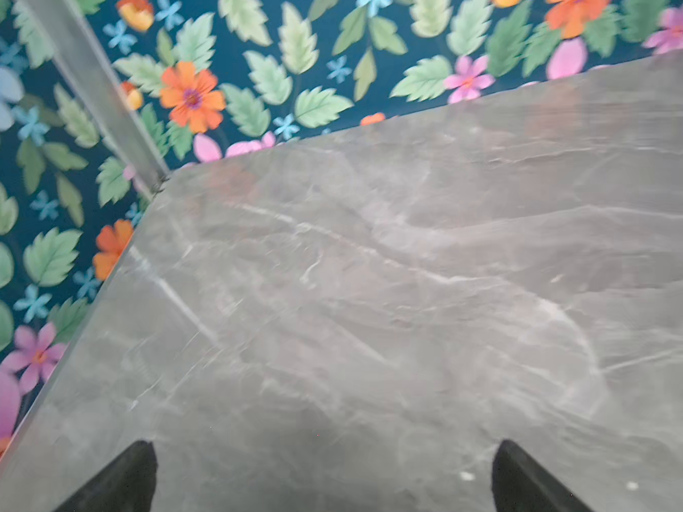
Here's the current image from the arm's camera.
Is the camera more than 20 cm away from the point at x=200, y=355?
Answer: Yes.
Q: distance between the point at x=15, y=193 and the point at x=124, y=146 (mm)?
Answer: About 157 mm.
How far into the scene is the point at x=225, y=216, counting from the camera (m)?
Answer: Its depth is about 0.386 m.
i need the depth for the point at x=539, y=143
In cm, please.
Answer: 35.5 cm from the camera.
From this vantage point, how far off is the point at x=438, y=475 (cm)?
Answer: Its depth is about 17.2 cm.
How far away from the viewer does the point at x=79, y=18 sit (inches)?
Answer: Looks like 15.6 in.
